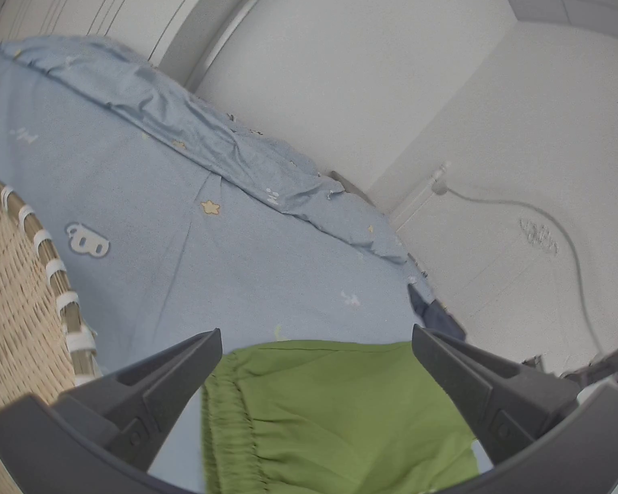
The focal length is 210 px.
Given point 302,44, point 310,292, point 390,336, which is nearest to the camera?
point 310,292

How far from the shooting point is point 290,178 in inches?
20.67

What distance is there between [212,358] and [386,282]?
58.5 cm

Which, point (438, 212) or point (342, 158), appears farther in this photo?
point (342, 158)

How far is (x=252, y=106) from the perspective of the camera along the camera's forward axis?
1168mm

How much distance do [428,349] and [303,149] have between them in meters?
1.549

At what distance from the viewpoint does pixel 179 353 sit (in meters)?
0.067

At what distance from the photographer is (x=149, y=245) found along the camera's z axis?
19.9 cm

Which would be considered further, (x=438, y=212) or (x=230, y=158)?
(x=438, y=212)

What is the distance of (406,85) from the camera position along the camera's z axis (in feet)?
3.934

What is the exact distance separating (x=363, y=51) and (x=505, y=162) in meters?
1.138

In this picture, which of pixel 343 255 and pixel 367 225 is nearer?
pixel 343 255

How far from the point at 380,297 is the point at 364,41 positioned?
5.142 ft

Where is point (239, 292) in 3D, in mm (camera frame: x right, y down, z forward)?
(-84, 56, 246)

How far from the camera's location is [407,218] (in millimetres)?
1242

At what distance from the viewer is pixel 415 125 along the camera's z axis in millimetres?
1428

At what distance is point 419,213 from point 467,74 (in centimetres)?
139.9

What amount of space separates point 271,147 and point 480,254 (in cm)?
101.3

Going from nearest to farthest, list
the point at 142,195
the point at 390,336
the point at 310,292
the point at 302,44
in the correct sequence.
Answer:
the point at 142,195 < the point at 310,292 < the point at 390,336 < the point at 302,44

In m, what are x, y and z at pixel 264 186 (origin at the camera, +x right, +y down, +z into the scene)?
(-0.102, -0.137, 0.457)

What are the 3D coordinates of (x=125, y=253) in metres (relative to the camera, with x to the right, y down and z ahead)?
(-0.185, 0.011, 0.172)

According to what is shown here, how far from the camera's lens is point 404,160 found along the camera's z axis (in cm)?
150.4

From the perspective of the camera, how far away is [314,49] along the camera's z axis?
0.985m
